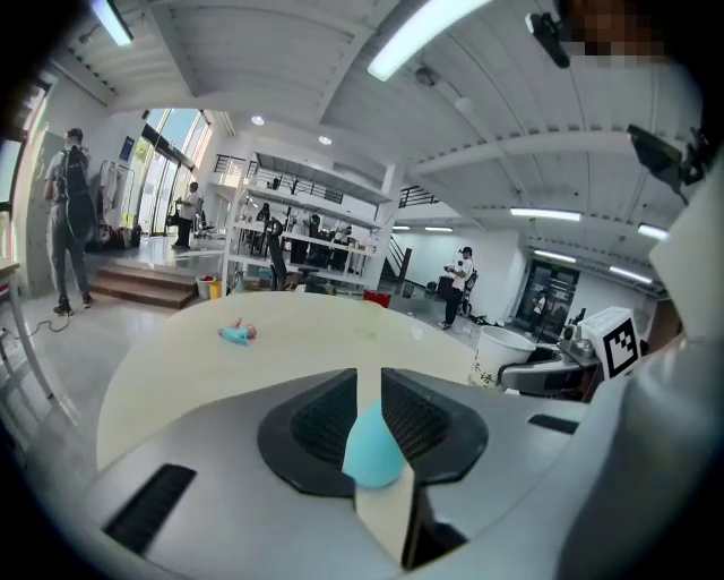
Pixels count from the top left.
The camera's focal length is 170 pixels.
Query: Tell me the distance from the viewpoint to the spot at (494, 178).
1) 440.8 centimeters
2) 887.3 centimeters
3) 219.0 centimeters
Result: 3
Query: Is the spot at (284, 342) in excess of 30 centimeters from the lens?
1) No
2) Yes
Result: 2
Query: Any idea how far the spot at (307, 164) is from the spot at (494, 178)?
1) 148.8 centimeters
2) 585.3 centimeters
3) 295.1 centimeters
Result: 3
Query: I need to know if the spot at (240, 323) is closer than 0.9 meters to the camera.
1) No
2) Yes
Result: 2
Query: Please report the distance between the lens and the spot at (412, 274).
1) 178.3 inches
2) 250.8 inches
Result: 2
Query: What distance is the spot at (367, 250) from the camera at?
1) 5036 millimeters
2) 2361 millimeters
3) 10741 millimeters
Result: 2
